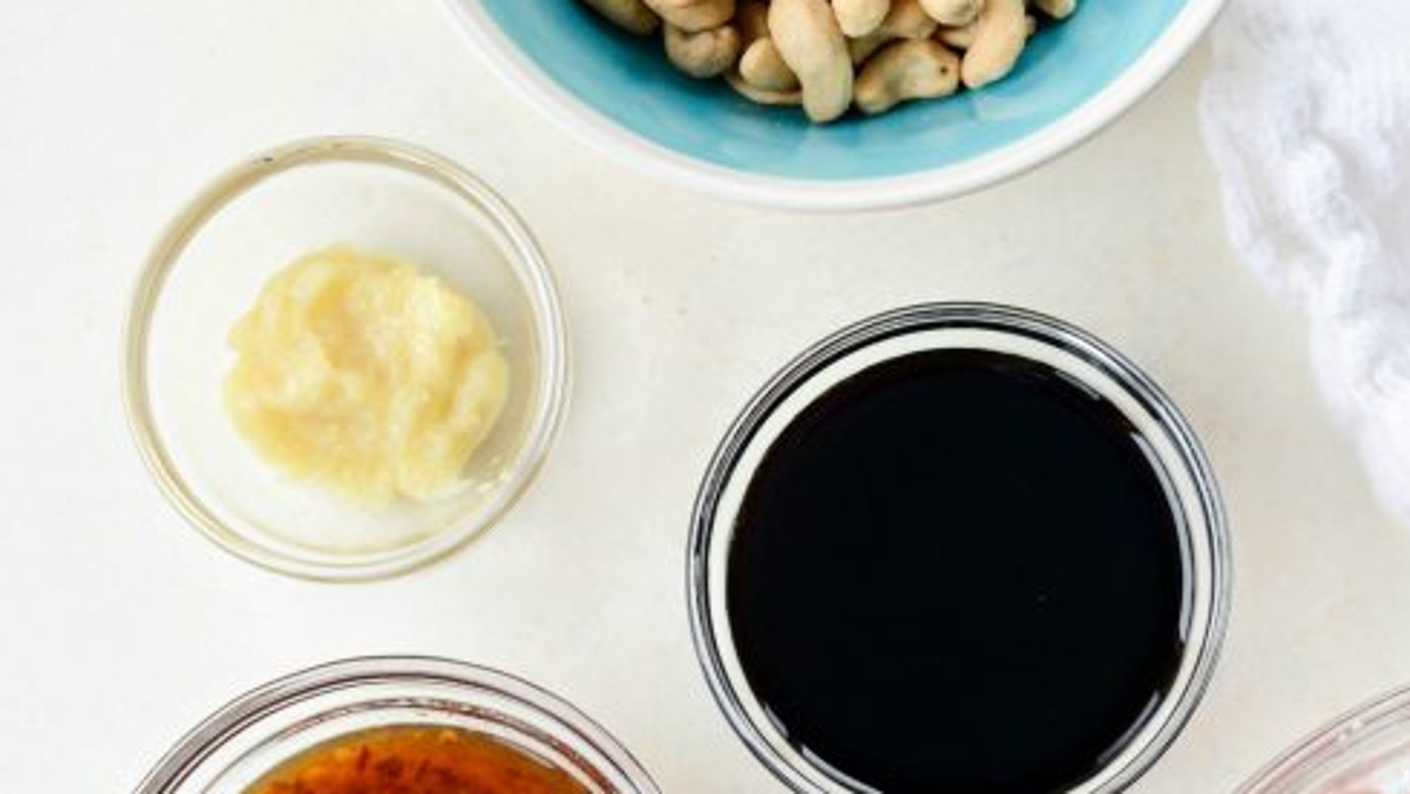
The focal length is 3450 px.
Query: Could you estimate how far the glass bowl of soy sauce located at (962, 576) is from the camera, in mm?
Result: About 563 millimeters from the camera.
